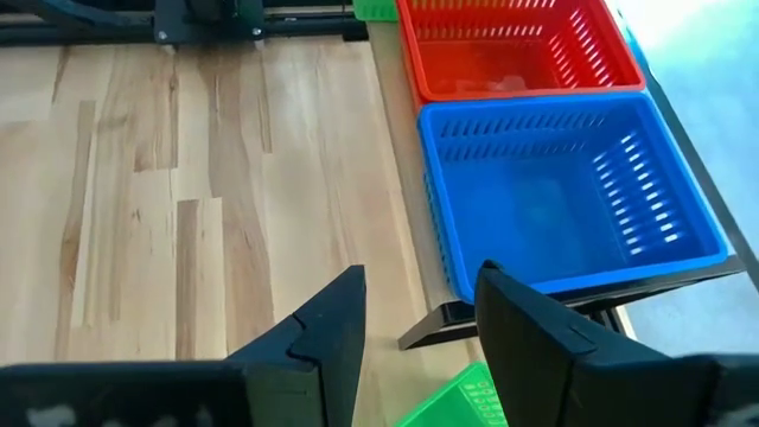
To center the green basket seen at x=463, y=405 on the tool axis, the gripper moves 2.3 inches to the right and 9.4 inches down.
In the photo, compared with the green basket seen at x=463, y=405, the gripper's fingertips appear higher.
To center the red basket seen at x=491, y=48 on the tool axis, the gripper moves 3.5 inches to the right and 3.0 inches up.
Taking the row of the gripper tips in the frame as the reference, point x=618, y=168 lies above it.
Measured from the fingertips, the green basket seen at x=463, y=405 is 11.9 inches away.
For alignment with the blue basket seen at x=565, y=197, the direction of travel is right.
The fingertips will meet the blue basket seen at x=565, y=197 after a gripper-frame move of 5.1 inches to the right, 1.5 inches down and 7.7 inches forward.
